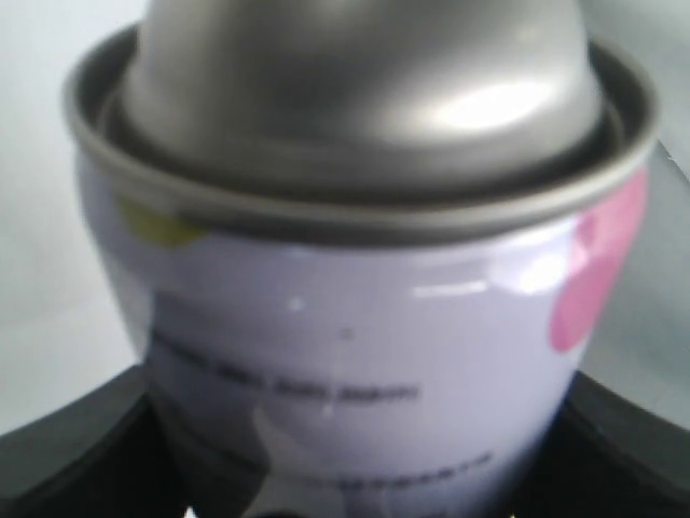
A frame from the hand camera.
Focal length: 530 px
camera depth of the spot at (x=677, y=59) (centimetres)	60.2
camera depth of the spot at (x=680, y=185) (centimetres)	63.7
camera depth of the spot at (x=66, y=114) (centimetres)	20.6
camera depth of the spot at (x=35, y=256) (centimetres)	19.3
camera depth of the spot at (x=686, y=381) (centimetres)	70.3
